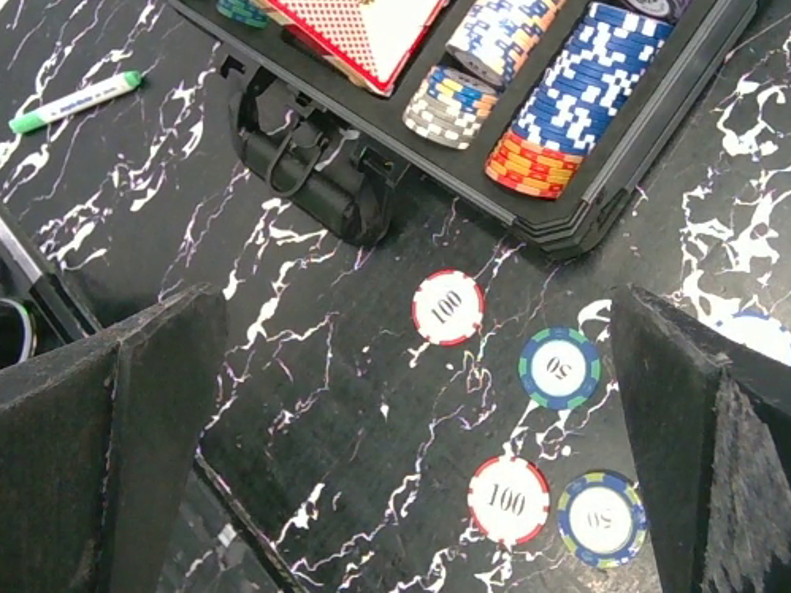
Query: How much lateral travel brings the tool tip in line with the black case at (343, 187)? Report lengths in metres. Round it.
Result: left 0.05
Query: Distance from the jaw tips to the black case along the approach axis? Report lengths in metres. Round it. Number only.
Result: 0.18
